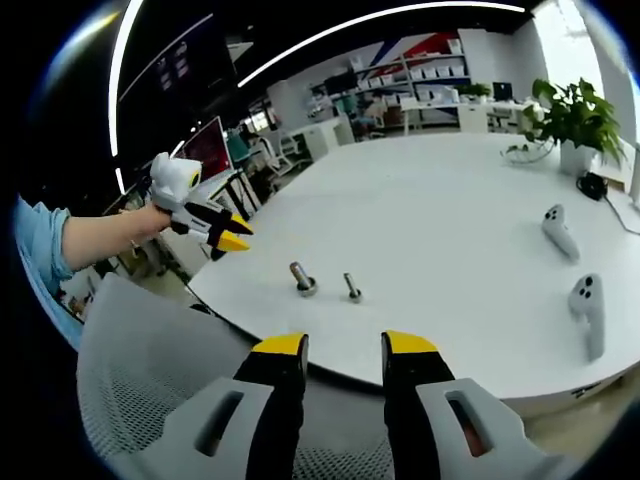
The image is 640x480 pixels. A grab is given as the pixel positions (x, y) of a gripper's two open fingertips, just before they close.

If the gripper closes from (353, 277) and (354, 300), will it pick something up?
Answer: Yes

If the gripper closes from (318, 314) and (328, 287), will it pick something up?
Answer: No

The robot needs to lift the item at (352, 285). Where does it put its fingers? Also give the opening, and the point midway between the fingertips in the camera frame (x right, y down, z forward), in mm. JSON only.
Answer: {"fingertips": [[349, 302], [356, 275]], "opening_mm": 53, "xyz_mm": [27, 75, 322]}

